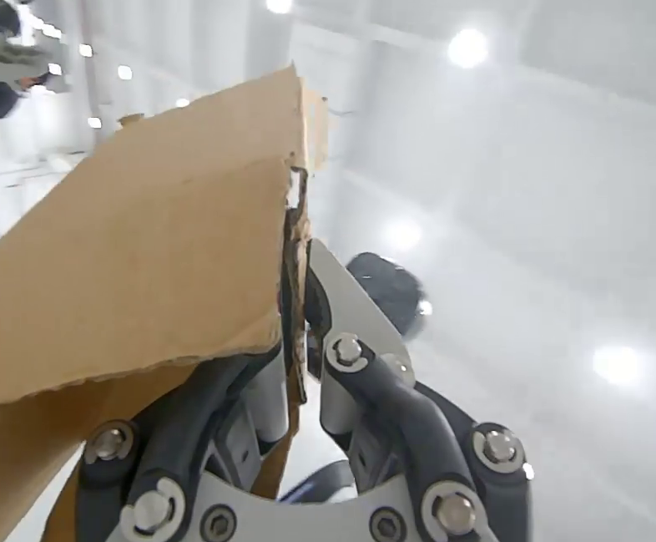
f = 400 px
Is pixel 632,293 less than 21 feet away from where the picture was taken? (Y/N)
Y.
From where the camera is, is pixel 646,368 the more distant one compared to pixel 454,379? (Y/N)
N.
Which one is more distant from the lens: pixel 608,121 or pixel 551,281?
pixel 551,281
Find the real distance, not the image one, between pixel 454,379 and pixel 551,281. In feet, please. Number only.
5.6
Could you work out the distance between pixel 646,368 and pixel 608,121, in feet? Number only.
8.0
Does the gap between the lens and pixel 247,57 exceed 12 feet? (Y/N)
Y.
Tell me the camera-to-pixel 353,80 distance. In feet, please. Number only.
15.2
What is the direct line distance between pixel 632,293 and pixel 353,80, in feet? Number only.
12.1
